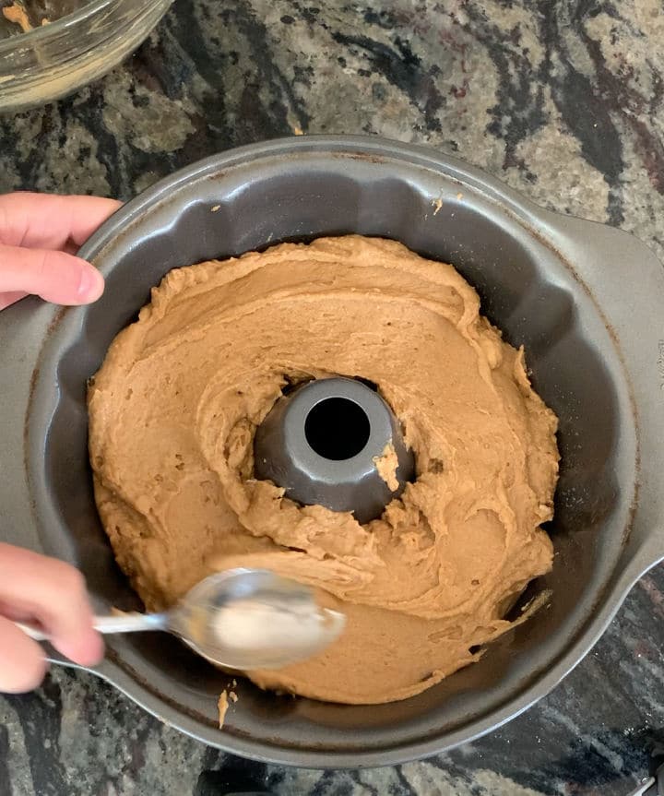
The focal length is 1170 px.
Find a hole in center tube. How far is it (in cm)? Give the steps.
Pixel: (337, 428)
Edges: (304, 425), (370, 431)
Size in pixels = √((370 − 304)² + (431 − 425)²) = 66 px
Actual size ≈ 2.7 cm
Distance = focal length × actual size ÷ size in pixels = 1170 × 2.7 ÷ 66 = 47.9 cm
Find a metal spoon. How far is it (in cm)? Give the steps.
Pixel: (238, 621)
Edges: (19, 623), (343, 621)
Size in pixels = √((343 − 19)² + (623 − 621)²) = 324 px
Actual size ≈ 11.8 cm
Distance = focal length × actual size ÷ size in pixels = 1170 × 11.8 ÷ 324 = 42.6 cm
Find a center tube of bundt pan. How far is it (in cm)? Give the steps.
Pixel: (335, 448)
Edges: (263, 421), (412, 476)
Size in pixels = √((412 − 263)² + (476 − 421)²) = 159 px
Actual size ≈ 6.2 cm
Distance = focal length × actual size ÷ size in pixels = 1170 × 6.2 ÷ 159 = 45.6 cm
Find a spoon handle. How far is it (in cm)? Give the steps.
Pixel: (113, 624)
Edges: (17, 626), (167, 619)
Size in pixels = √((167 − 17)² + (626 − 619)²) = 150 px
Actual size ≈ 5.2 cm
Distance = focal length × actual size ÷ size in pixels = 1170 × 5.2 ÷ 150 = 40.6 cm
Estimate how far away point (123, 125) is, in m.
0.526
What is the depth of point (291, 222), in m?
0.465
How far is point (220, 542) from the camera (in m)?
0.446
